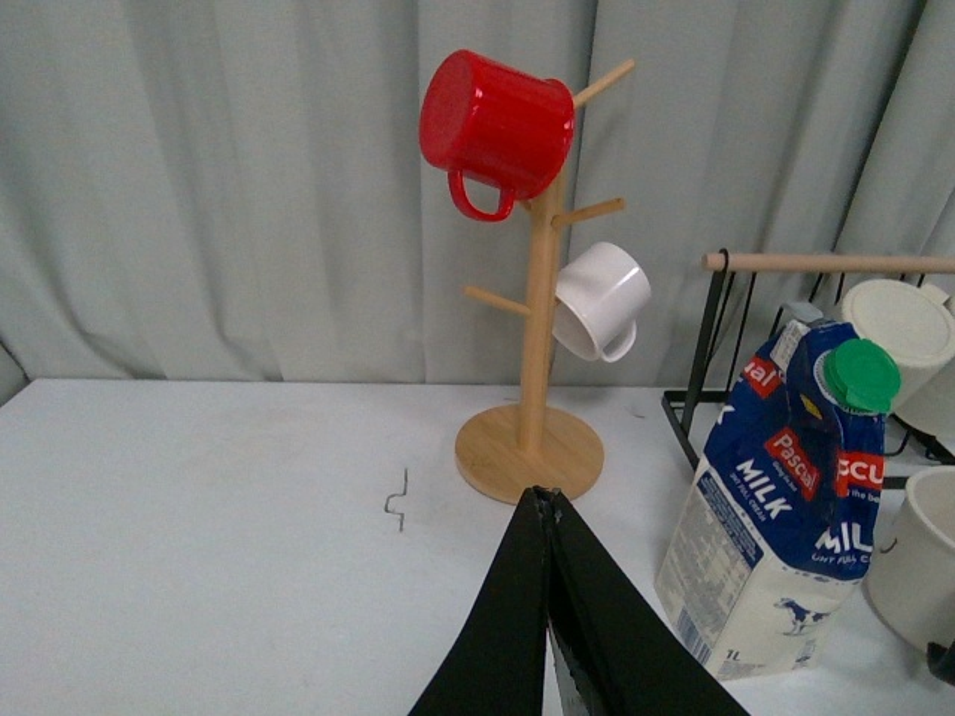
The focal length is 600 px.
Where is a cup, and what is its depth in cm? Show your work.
Pixel: (602, 287)
Edge pixels: (580, 355), (617, 248)
Span in the image = √((617 - 580)² + (355 - 248)²) = 113 px
Physical span ≈ 8.8 cm
Depth = focal length × physical span / span in the image = 600 × 8.8 / 113 = 46.7 cm
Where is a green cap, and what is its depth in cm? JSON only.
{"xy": [863, 379], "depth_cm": 24.6}
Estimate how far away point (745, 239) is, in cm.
51.3
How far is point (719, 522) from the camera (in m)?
0.316
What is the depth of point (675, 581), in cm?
36.4
